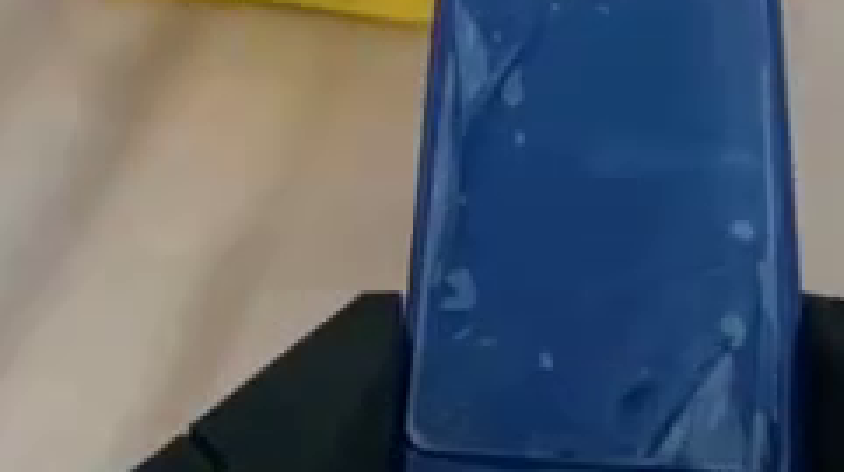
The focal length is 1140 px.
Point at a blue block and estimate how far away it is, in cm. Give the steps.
Position in the image: (604, 291)
Endpoints: (416, 229), (794, 240)
Size in the image = √((794 - 416)² + (240 - 229)²) = 378 px
Actual size ≈ 3.2 cm
Depth = focal length · actual size / size in the image = 1140 · 3.2 / 378 = 9.7 cm
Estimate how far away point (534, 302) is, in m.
0.095
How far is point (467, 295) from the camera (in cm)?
9.6
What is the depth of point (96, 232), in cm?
31.2
